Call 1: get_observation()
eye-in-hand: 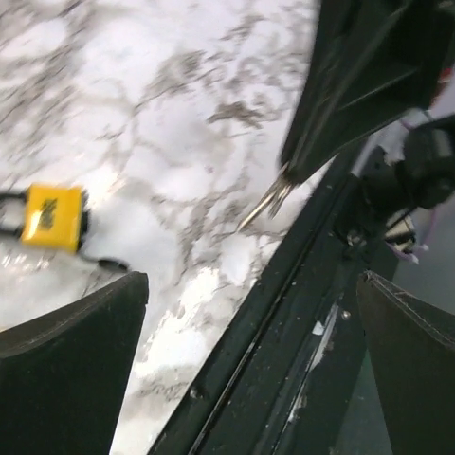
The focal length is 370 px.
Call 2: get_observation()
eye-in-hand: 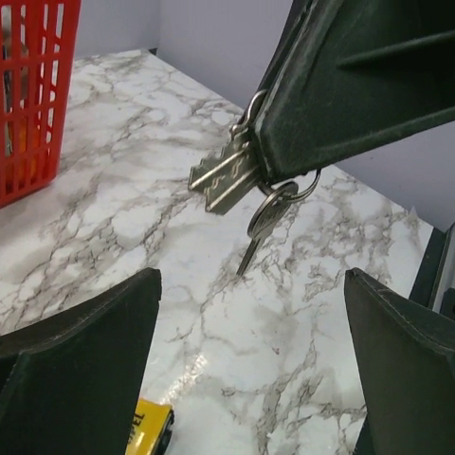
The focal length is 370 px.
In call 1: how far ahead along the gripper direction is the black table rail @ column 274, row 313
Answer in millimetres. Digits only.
96
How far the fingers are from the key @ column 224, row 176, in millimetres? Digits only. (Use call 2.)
74
